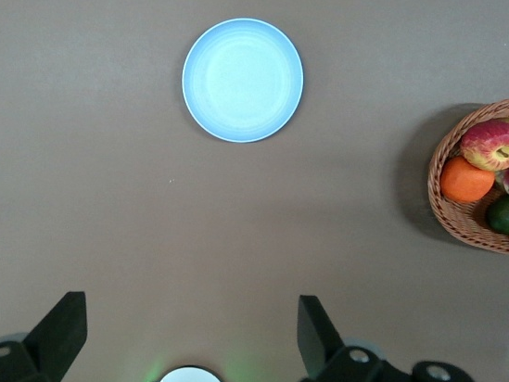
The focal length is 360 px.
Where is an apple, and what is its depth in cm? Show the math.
Position in the image: (485, 141)
Edge pixels: (484, 121), (484, 169)
Size in the image = 169 − 121 = 48 px
Physical size ≈ 7.0 cm
Depth = focal length × physical size / size in the image = 360 × 7.0 / 48 = 52.5 cm
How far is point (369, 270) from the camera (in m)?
0.67
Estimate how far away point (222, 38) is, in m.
0.59
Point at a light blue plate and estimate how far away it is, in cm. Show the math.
Position in the image: (242, 82)
Edge pixels: (242, 19), (242, 142)
Size in the image = 142 − 19 = 123 px
Physical size ≈ 19.8 cm
Depth = focal length × physical size / size in the image = 360 × 19.8 / 123 = 58.0 cm
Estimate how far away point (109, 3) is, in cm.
59.3
